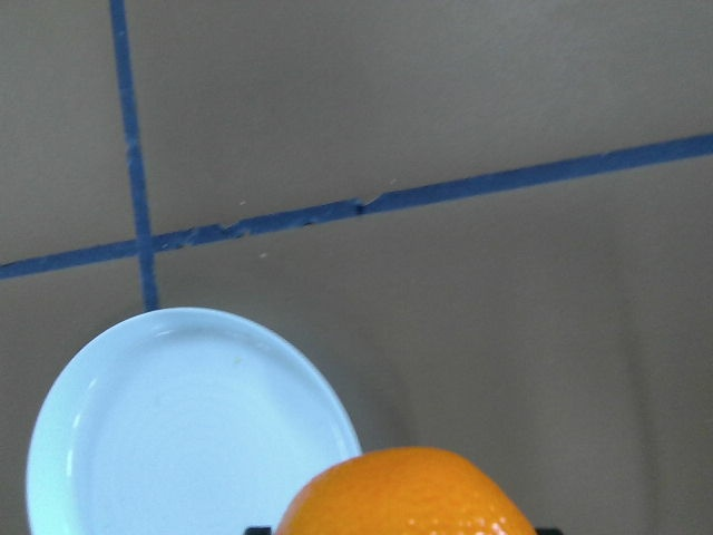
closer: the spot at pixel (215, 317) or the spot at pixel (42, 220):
the spot at pixel (215, 317)
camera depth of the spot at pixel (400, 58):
27.3 centimetres
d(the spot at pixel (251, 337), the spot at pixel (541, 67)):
20.0 centimetres
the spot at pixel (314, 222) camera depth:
27.6 centimetres
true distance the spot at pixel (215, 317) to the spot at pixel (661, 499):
22.8 centimetres
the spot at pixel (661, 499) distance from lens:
23.4 centimetres
